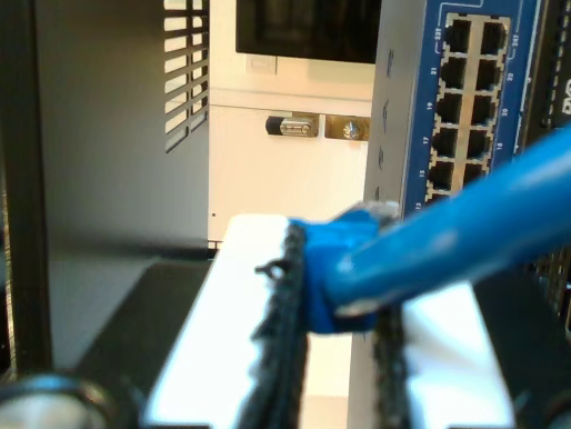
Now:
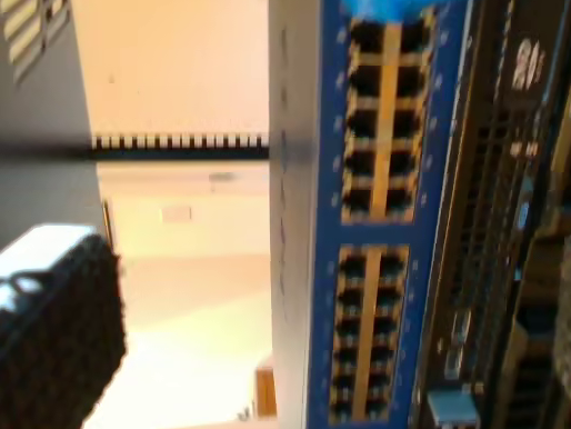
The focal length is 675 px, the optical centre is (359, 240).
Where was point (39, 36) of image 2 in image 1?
[185, 122]
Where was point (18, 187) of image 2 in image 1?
[156, 233]
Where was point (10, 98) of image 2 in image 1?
[161, 160]
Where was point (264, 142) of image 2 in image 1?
hidden
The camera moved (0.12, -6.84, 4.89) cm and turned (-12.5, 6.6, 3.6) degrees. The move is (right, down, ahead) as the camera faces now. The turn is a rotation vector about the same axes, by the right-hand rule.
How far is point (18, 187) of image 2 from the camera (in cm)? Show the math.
Match in image 1: (156, 233)
Lens distortion: small
Corrected for the turn = (156, 233) rotated by (12.5, -6.6, -3.6) degrees = (56, 96)
Parallax in y = 96 - 187 = -91 px
Pixels from centre = 96 - 240 = -144 px
Depth = (focal length × move down - pixels from centre × move ahead) / parallax = (675 × (-6.84) - (-144) × 4.89) / (-91) = (-4617 - (-704.16)) / (-91) = -3912.84 / (-91) = 43.0 cm
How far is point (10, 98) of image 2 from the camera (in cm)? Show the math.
Match in image 1: (161, 160)
Lens distortion: small
Corrected for the turn = (161, 160) rotated by (12.5, -6.6, -3.6) degrees = (50, 14)
Parallax in y = 14 - 98 = -84 px
Pixels from centre = 14 - 240 = -226 px
Depth = (focal length × move down - pixels from centre × move ahead) / parallax = (675 × (-6.84) - (-226) × 4.89) / (-84) = (-4617 - (-1105.14)) / (-84) = -3511.86 / (-84) = 41.8 cm
